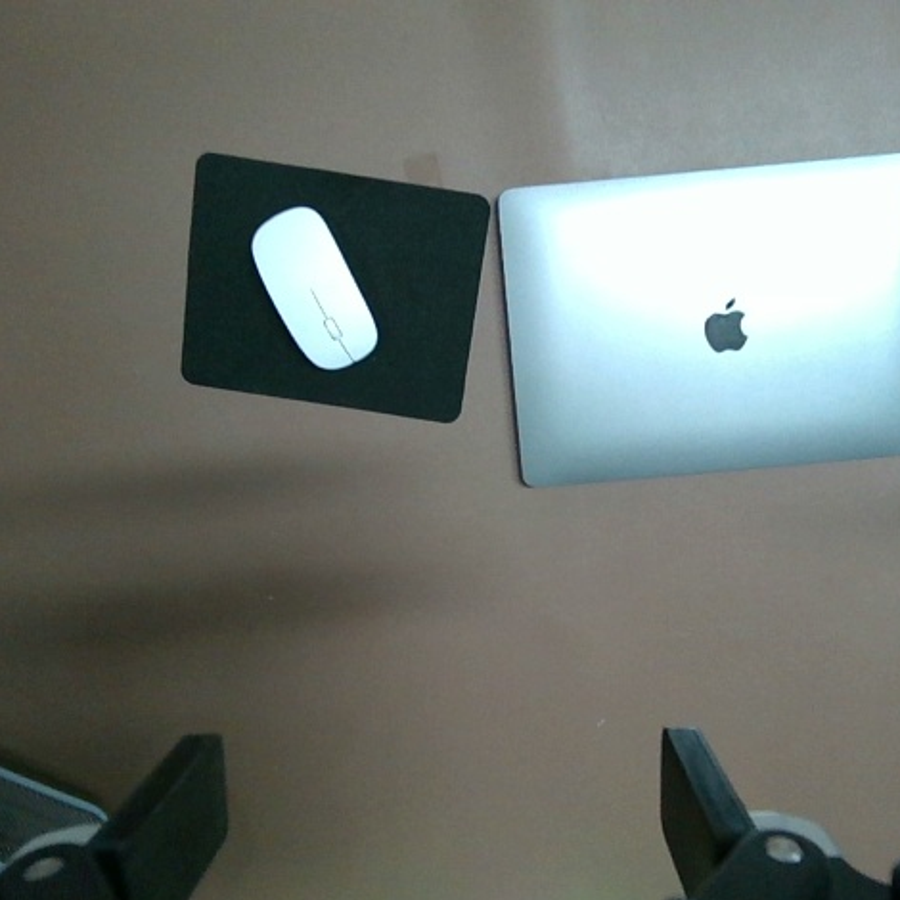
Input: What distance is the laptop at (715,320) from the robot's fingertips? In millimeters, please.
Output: About 429 mm.
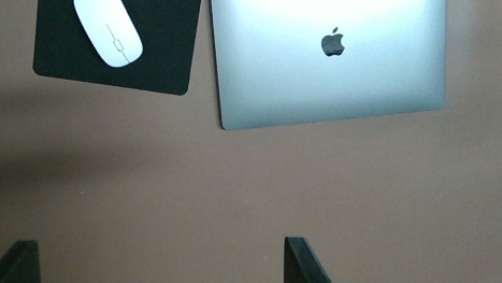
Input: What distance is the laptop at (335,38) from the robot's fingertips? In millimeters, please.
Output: About 444 mm.
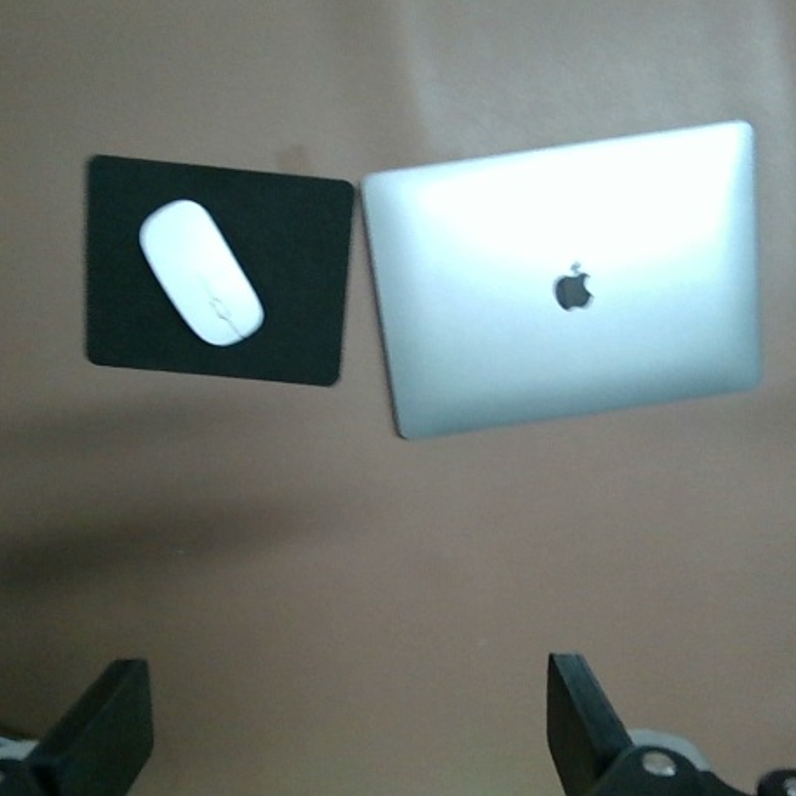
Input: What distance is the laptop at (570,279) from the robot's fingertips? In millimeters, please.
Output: About 433 mm.
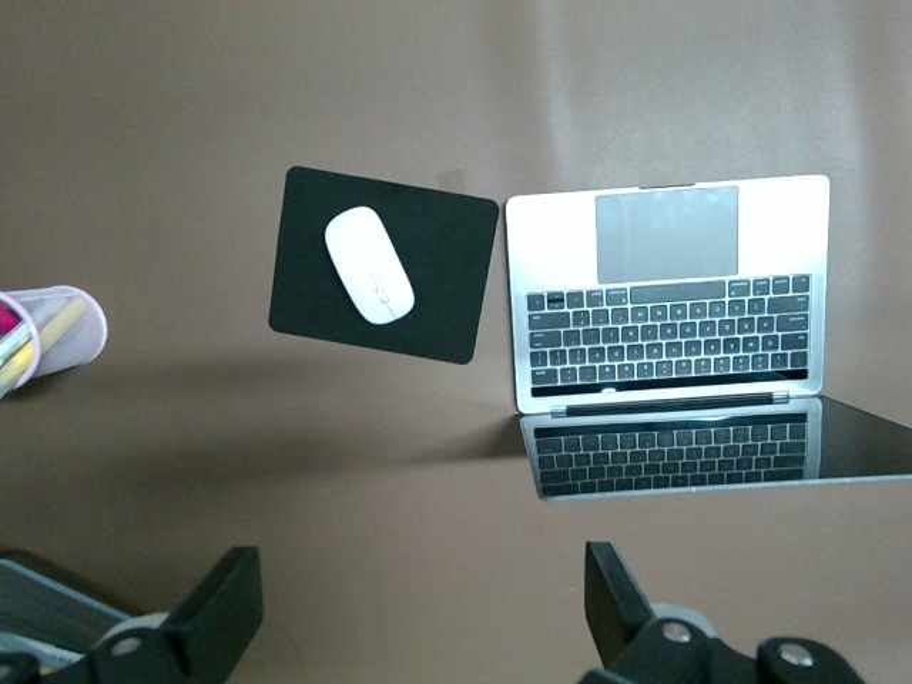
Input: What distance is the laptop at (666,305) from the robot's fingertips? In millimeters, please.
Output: About 433 mm.
